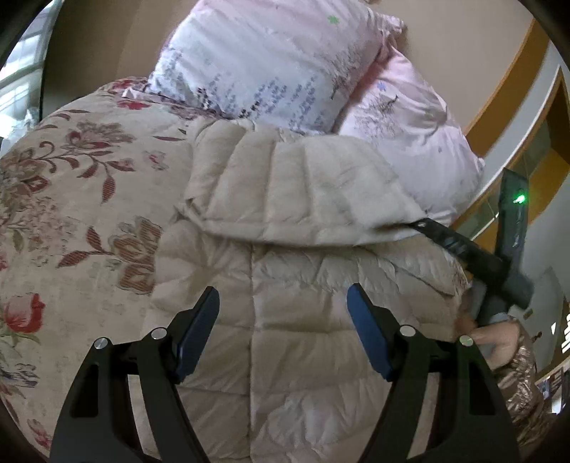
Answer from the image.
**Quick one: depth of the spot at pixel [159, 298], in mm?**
113 mm

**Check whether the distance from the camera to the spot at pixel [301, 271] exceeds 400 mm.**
no

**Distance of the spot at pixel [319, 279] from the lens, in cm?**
19.0 cm

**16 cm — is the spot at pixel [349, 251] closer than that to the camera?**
no

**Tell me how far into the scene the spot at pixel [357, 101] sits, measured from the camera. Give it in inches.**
14.7 in

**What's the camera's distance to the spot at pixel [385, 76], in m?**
0.343 m

